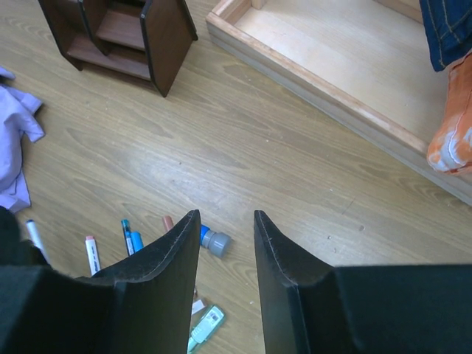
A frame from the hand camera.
fingertip approach distance the pink-capped marker near column 91, row 246 (millimeters) = 122
claw tip to the blue marker near column 125, row 224 distance (millimeters) = 335
the orange cloth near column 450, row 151 depth along approach from fingertips (millimeters) = 144
